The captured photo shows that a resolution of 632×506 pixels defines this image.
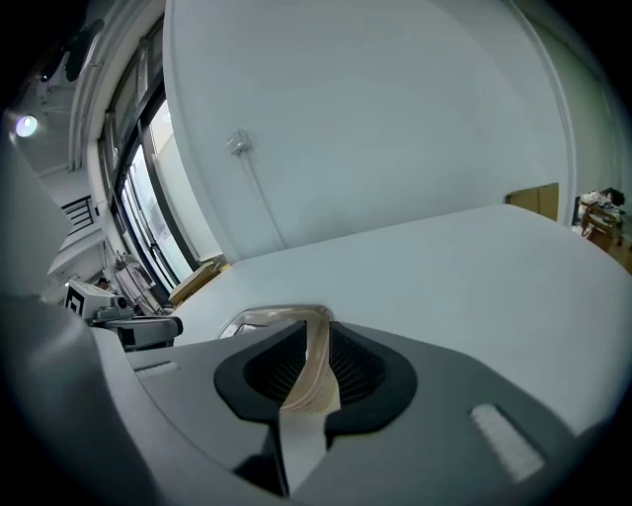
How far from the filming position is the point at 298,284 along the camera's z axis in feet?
1.160

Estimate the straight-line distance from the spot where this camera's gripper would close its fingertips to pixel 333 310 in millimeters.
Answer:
150

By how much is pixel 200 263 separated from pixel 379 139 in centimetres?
178.9

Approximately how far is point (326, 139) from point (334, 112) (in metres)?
0.105

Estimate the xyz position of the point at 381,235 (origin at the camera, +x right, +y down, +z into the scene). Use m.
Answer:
(0.177, -0.037, 0.400)

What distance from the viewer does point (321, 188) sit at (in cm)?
53.5

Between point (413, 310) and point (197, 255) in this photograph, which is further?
point (197, 255)

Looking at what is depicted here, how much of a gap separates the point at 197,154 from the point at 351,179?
0.748 meters

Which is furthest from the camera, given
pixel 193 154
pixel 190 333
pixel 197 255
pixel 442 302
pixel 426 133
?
pixel 197 255

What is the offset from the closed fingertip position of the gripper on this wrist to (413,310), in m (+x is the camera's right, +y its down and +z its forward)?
(0.140, 0.034, 0.075)

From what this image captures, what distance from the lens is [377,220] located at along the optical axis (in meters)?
0.547

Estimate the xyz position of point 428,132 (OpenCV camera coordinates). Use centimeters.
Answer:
(38.3, -40.6, 37.2)

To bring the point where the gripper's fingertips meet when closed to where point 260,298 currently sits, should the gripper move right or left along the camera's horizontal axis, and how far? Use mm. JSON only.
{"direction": "left", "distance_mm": 140}

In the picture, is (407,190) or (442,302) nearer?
(442,302)

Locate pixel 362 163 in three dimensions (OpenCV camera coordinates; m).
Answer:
(0.155, -0.299, 0.470)

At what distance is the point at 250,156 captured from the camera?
20.56 inches

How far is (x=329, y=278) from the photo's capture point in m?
0.329

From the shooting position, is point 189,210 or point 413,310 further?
point 189,210

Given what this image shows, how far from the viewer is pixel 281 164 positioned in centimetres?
52.0

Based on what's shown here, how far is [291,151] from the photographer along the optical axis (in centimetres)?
49.3

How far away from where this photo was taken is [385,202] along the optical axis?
1.681 ft

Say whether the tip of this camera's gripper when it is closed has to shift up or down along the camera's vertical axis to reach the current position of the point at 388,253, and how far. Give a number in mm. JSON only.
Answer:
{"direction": "up", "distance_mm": 43}

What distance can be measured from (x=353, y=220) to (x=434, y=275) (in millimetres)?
390

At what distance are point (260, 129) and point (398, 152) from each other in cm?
52.1

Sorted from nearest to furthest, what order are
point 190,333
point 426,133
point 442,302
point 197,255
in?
point 442,302 < point 190,333 < point 426,133 < point 197,255

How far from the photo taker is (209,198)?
63.1 cm

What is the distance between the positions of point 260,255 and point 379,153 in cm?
67.9
